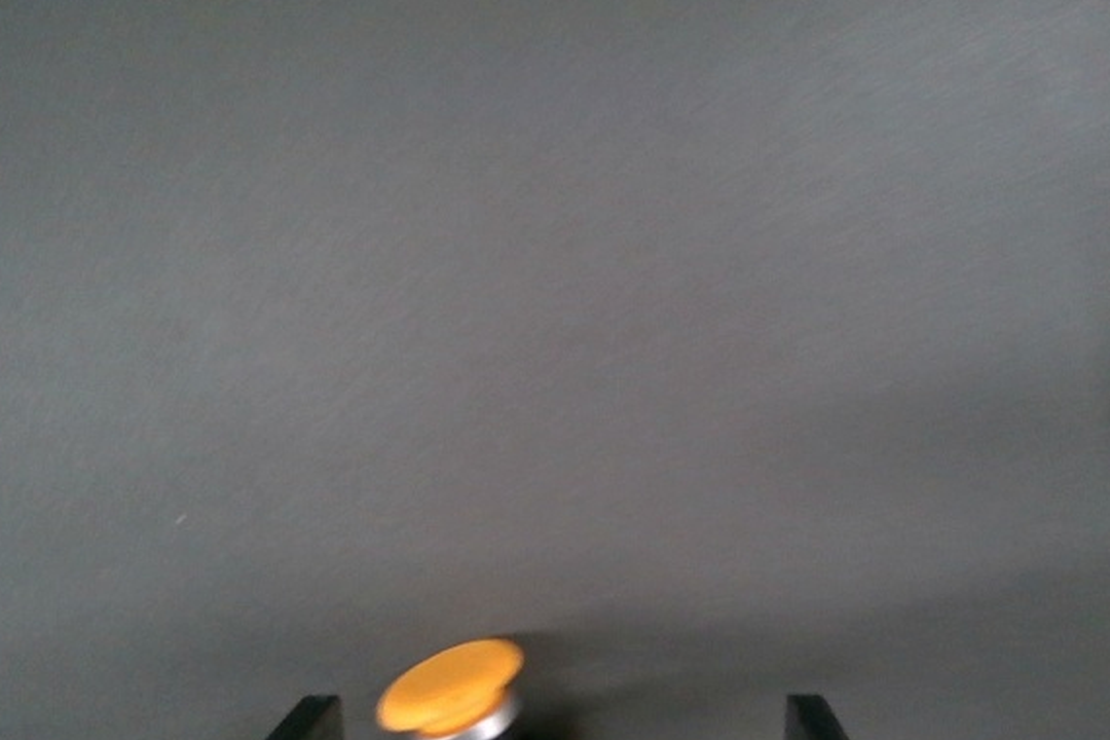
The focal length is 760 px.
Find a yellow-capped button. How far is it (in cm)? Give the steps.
Position in the image: (458, 686)
Endpoints: (383, 726), (522, 656)
Size in pixels = sqrt((522 - 383)^2 + (726 - 656)^2) = 156 px
Physical size: about 4.1 cm
Distance from the camera = focal length * physical size / size in pixels = 760 * 4.1 / 156 = 20.0 cm
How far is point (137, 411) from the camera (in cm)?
21.9
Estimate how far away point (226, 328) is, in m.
0.215
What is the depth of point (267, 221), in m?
0.211
